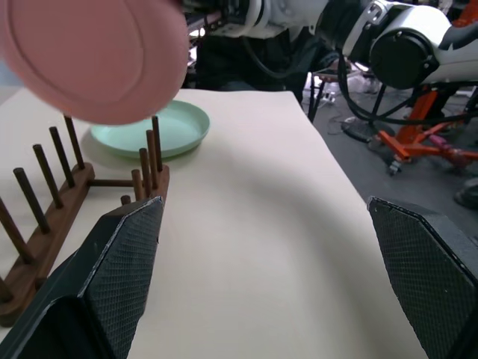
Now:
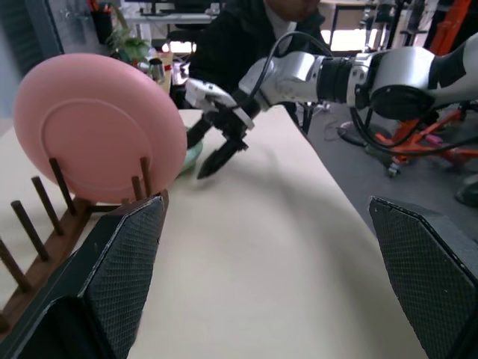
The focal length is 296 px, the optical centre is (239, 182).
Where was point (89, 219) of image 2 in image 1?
[88, 193]
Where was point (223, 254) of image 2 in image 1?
[226, 236]
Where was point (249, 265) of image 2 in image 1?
[252, 248]
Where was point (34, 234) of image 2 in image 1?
[35, 205]
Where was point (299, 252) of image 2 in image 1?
[303, 239]
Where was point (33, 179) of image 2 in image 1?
[34, 146]
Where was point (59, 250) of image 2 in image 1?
[59, 223]
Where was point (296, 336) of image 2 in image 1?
[296, 320]
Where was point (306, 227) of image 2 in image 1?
[310, 215]
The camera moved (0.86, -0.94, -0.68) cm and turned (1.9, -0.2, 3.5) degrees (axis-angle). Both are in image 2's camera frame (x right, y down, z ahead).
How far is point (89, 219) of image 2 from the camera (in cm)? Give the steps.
Same point in image 1: (88, 193)
Lens distortion: small
Corrected for the turn = (88, 193) rotated by (-1.9, 0.2, -3.5) degrees = (90, 212)
Disparity in y = 212 - 219 = -7 px, too small to triangulate
Depth by eye: about 37.8 cm
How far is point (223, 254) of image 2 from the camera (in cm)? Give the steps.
Same point in image 1: (226, 236)
Lens distortion: small
Corrected for the turn = (226, 236) rotated by (-1.9, 0.2, -3.5) degrees = (231, 247)
Disparity in x = 231 - 223 = 8 px, too small to triangulate
Depth by eye: about 33.8 cm
